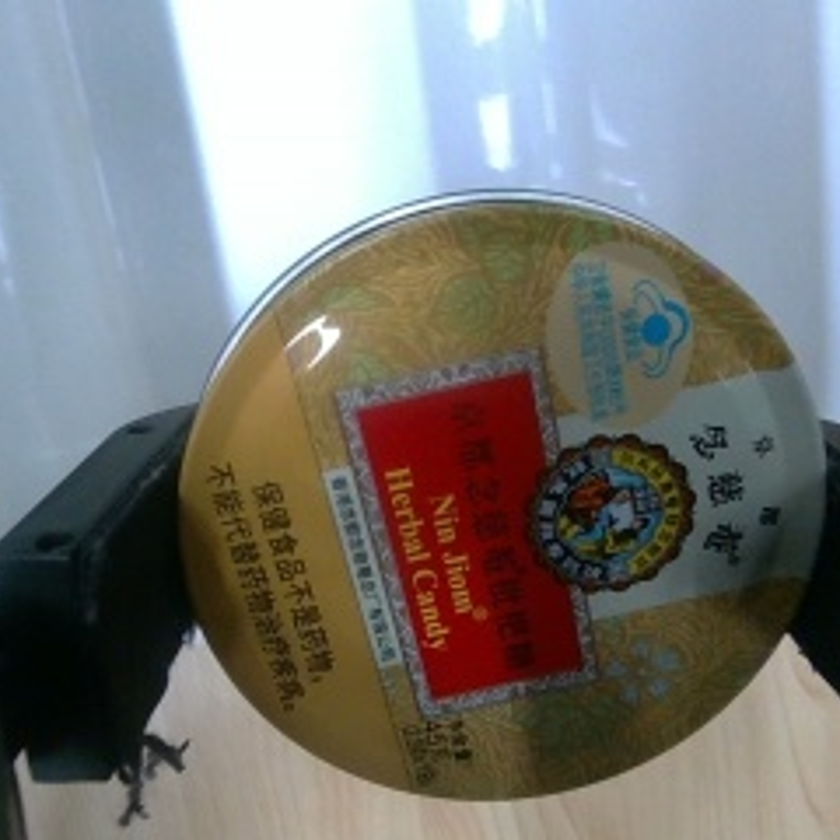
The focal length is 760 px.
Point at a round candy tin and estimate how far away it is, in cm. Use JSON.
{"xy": [505, 463], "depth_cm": 7.8}
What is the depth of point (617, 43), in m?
0.257
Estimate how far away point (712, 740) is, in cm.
33.1
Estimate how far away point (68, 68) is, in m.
0.233
